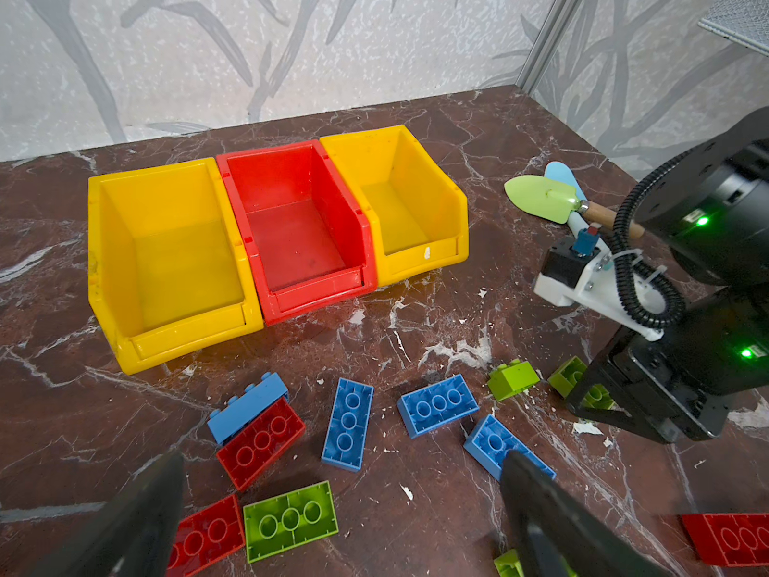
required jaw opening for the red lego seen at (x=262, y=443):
3 cm
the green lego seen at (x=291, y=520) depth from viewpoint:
24 cm
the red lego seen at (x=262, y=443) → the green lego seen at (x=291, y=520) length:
6 cm
